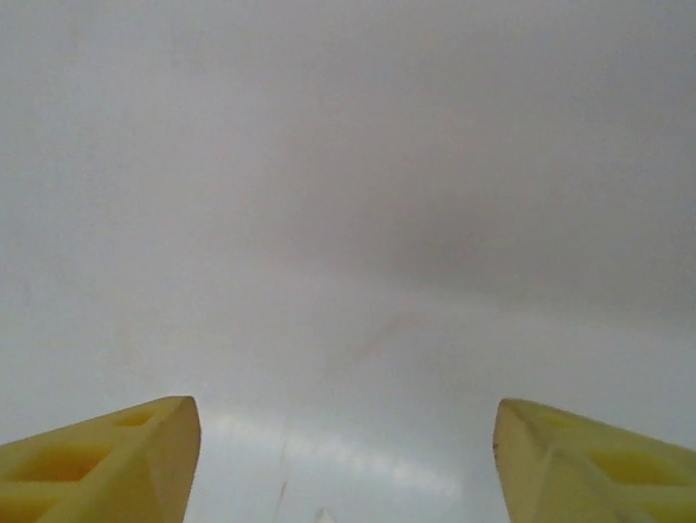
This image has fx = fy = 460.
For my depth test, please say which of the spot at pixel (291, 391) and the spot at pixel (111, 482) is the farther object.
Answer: The spot at pixel (291, 391)
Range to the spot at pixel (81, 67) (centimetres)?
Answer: 17.4 cm
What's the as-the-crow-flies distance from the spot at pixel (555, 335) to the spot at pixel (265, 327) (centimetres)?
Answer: 9.9 cm
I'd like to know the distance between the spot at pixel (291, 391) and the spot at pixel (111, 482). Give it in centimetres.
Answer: 10.8 cm
